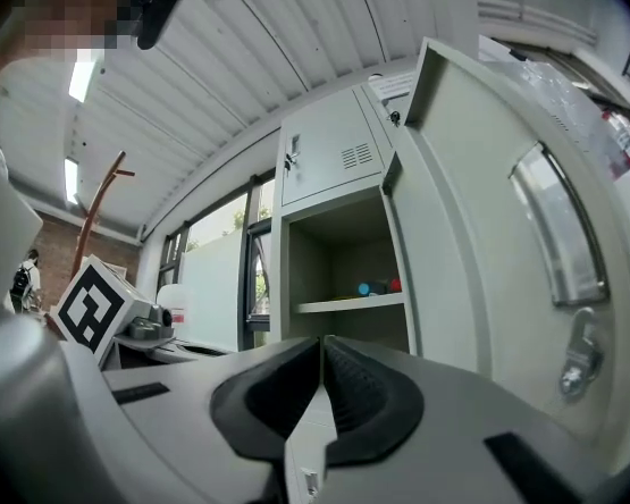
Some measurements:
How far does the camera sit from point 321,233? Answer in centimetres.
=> Close to 57.7 cm.
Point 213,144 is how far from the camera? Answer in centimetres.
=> 161.2 cm.
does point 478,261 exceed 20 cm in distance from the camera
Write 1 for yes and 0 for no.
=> 0
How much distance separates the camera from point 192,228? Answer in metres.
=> Its depth is about 2.462 m.
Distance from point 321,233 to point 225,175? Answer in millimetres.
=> It's about 1797 mm.
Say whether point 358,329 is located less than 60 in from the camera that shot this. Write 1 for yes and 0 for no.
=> 1
